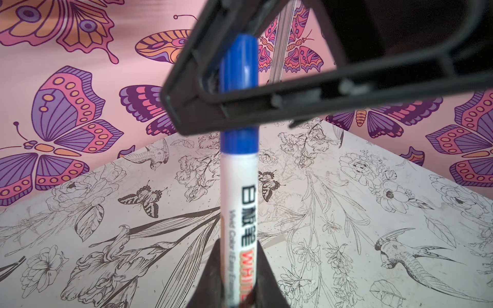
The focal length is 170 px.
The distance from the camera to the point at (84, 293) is 24.9 cm.
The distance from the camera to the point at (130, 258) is 28.4 cm.
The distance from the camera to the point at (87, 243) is 29.7 cm.
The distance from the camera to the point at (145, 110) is 44.8 cm.
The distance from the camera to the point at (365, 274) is 28.4 cm.
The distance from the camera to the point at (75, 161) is 39.2 cm.
